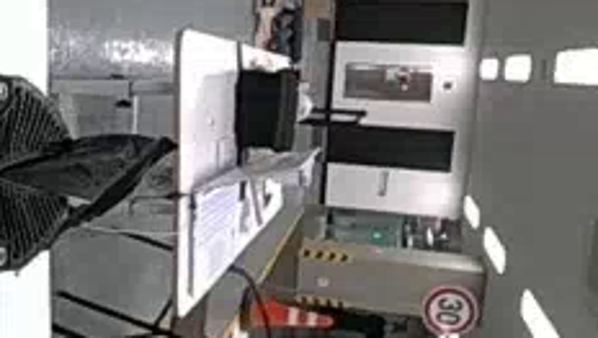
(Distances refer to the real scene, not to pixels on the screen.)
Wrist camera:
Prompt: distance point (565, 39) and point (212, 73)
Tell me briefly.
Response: Approximately 15.9 feet.

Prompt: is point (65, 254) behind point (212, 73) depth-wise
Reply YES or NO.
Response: YES

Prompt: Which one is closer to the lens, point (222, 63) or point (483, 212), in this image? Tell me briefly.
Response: Point (222, 63) is the nearer one.

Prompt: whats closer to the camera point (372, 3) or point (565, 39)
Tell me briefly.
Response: Point (565, 39) is closer to the camera.

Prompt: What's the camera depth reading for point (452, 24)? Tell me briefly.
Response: Roughly 28.8 feet from the viewpoint.

